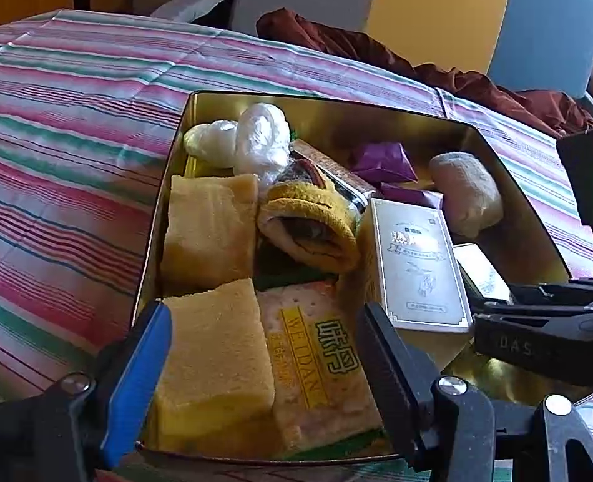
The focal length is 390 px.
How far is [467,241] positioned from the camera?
0.299m

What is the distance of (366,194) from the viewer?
0.288 m

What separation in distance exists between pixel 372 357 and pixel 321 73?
0.446 meters

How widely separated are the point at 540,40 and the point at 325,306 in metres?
1.125

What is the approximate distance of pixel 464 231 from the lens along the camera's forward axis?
0.292 metres

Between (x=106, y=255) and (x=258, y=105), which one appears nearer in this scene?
(x=106, y=255)

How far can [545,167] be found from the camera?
449 mm

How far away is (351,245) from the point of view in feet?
0.722

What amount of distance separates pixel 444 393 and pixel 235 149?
0.749 feet

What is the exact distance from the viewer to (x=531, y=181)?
40.5 centimetres

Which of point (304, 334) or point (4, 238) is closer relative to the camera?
point (304, 334)

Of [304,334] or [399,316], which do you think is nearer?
[399,316]

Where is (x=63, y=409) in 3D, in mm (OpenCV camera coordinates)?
(-47, 37, 64)

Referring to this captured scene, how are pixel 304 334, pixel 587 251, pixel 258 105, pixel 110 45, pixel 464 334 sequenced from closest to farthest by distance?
pixel 464 334 → pixel 304 334 → pixel 258 105 → pixel 587 251 → pixel 110 45

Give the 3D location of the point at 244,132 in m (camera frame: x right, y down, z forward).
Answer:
(-0.036, -0.076, 0.262)

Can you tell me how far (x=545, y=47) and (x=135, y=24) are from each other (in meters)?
1.082

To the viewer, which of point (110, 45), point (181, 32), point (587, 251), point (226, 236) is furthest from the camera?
point (181, 32)

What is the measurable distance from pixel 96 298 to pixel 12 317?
0.193ft

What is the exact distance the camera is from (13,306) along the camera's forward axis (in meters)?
0.190

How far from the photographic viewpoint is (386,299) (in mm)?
181

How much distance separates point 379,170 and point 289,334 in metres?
0.163

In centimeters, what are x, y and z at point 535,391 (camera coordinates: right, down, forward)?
(17.1, 11.0, 21.9)

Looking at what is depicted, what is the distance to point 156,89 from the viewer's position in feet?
1.253
